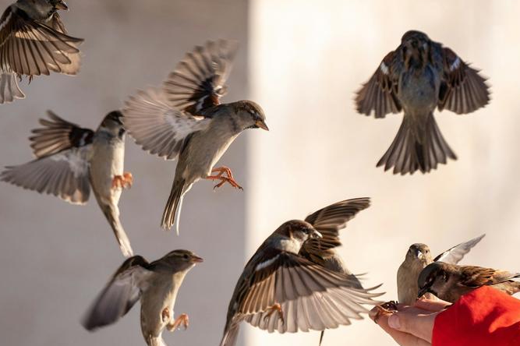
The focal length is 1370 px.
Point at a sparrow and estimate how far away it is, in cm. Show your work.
Location: (192, 121)
Edge pixels: (166, 228), (211, 41)
Apparent span = √((211 − 166)² + (228 − 41)²) = 192 px
True span ≈ 19.0 cm
Distance = focal length × true span / apparent span = 1370 × 19.0 / 192 = 135.6 cm
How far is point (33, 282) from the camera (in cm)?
203.2
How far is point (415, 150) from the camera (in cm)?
143.8
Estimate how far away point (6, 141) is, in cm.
199.4
